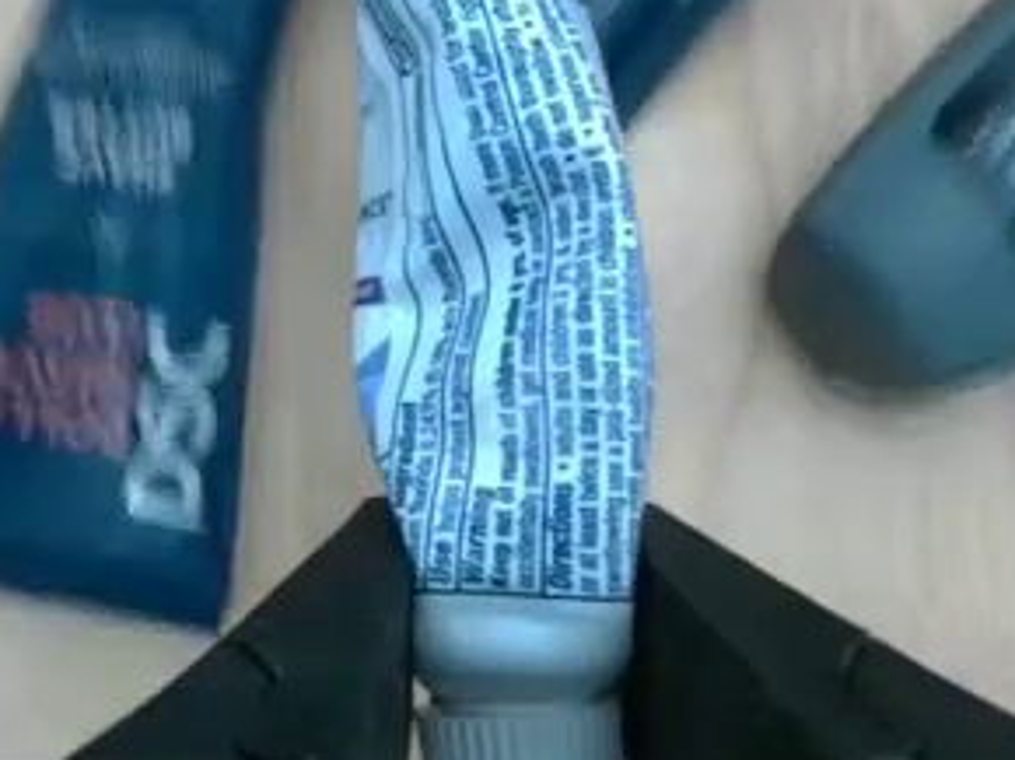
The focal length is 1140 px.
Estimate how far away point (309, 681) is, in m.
0.069
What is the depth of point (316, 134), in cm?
15.7
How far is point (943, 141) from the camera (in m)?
0.132
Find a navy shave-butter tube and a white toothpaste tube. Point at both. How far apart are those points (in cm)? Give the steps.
Navy shave-butter tube: pixel (61, 485), depth ≈ 13.2 cm
White toothpaste tube: pixel (498, 278), depth ≈ 9.6 cm
Difference across the image ≈ 5.2 cm
Depth difference = 13.2 - 9.6 = 3.6 cm
Distance = √(difference across the image² + depth difference²) = √(5.2² + 3.6²) = 6.3 cm
